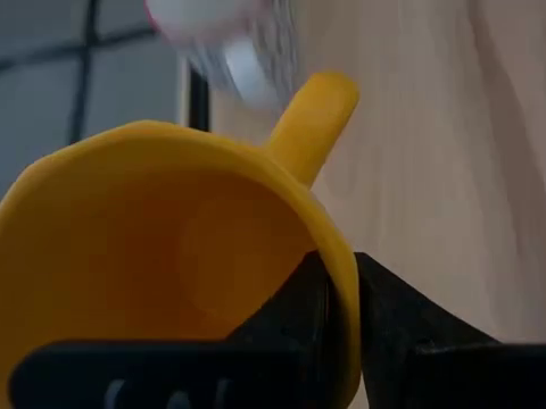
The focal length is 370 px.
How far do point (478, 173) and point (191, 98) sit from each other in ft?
0.844

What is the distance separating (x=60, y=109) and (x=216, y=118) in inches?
65.37

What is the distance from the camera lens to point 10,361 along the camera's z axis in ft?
0.297

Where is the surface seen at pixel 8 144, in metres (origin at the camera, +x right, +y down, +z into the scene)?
(-1.156, -0.262, 1.733)

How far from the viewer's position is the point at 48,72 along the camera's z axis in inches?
70.35

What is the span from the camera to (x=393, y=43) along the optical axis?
279 mm

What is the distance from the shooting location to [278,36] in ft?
0.775

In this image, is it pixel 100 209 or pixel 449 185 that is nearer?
pixel 100 209

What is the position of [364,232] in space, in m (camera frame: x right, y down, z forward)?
(0.064, 0.019, 0.250)

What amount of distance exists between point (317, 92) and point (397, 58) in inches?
8.54

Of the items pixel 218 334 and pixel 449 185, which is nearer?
pixel 218 334

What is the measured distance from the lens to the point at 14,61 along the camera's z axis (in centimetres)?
187.3

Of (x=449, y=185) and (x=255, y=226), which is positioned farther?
(x=449, y=185)

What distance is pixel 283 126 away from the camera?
0.297 feet

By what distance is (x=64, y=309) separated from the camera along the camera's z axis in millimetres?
104

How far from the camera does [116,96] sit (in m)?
1.612

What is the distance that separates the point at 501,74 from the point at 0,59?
2.282 meters
